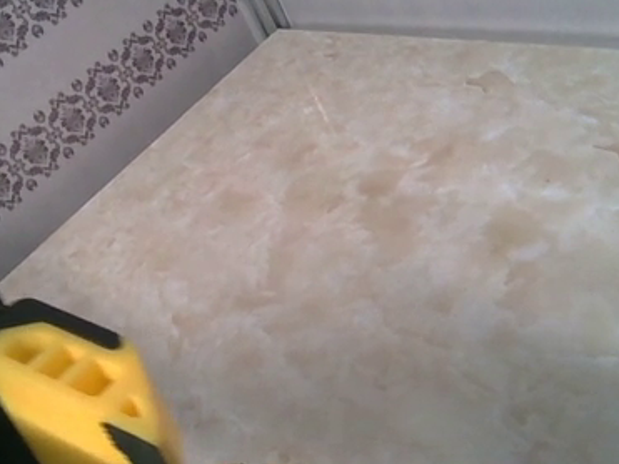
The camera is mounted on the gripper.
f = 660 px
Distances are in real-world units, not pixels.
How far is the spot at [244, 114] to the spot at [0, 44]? Around 28.2 cm, point to point.
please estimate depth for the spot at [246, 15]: The spot at [246, 15] sits about 90.8 cm away.
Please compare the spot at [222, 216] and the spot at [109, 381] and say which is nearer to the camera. The spot at [109, 381], by the look of it.
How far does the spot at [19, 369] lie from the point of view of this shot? It's 15.8 cm away.
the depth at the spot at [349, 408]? I'd estimate 42.1 cm.
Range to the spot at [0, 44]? 70.5 cm from the camera.
